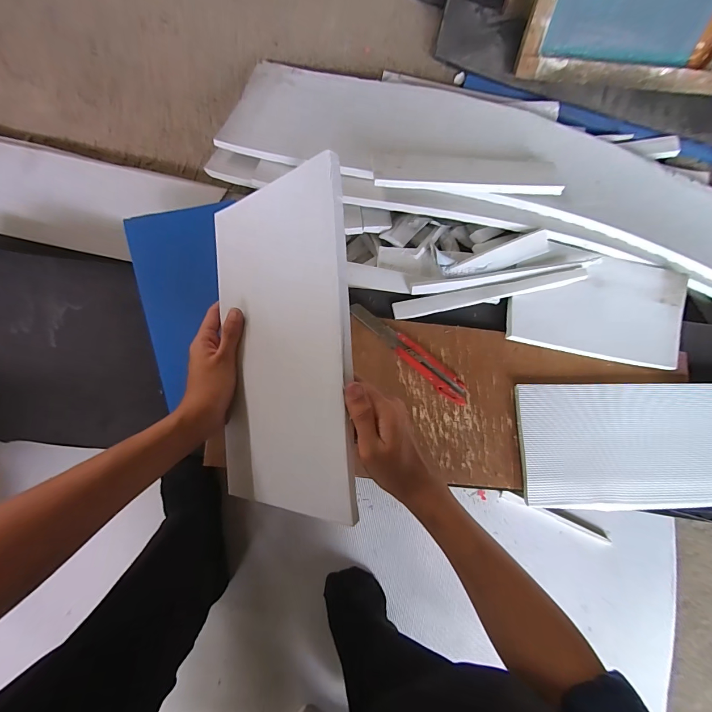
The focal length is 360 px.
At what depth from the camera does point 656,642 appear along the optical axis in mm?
538

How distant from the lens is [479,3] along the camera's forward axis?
0.721m

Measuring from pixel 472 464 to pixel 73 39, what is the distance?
97.1 centimetres

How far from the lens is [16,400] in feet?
1.458

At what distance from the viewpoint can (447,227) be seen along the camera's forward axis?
579 mm

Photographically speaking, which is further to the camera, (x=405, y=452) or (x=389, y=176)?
(x=389, y=176)

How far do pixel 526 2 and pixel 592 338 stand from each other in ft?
2.099

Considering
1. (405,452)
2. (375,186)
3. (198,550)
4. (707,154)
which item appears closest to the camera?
(405,452)

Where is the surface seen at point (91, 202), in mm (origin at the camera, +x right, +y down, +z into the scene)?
(-407, -233, 561)

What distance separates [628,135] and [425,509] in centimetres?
82.9

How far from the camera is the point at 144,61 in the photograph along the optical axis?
0.652m

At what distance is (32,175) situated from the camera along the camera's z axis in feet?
1.843

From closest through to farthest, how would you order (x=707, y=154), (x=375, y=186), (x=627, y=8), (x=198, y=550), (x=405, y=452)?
1. (x=405, y=452)
2. (x=198, y=550)
3. (x=375, y=186)
4. (x=627, y=8)
5. (x=707, y=154)

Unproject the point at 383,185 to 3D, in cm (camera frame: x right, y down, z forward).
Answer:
(4.0, -24.4, 53.7)

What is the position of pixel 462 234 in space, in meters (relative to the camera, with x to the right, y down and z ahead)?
(0.170, -0.191, 0.586)

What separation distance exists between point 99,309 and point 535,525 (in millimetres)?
721

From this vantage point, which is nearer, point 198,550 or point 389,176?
point 198,550

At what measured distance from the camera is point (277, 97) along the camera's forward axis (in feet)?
2.089

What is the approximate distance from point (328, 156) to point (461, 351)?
33.8cm

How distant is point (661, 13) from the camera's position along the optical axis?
0.663 meters

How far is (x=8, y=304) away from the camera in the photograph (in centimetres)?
46.0

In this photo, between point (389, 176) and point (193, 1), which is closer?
point (389, 176)

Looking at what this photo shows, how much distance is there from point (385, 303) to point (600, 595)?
0.574 m
